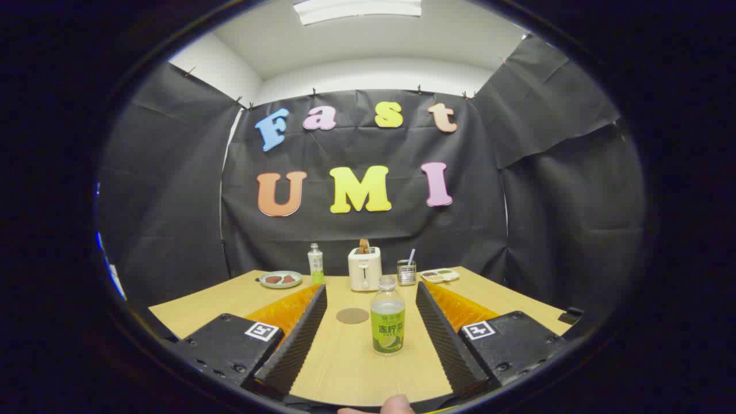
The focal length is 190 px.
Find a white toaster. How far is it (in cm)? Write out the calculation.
Location: (364, 268)
Opposite edges: (348, 270), (380, 268)
Span in pixels = sqrt((380 - 348)^2 + (270 - 268)^2) = 32 px
Real span: about 11.7 cm
Depth = focal length * real span / span in pixels = 190 * 11.7 / 32 = 69.5 cm
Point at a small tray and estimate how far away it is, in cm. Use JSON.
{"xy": [440, 275], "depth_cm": 71.1}
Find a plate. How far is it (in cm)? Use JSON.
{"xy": [280, 279], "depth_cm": 67.2}
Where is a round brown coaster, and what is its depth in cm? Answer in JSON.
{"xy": [352, 315], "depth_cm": 43.3}
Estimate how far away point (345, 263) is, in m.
0.936
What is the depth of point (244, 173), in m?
0.973
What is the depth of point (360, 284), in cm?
62.6
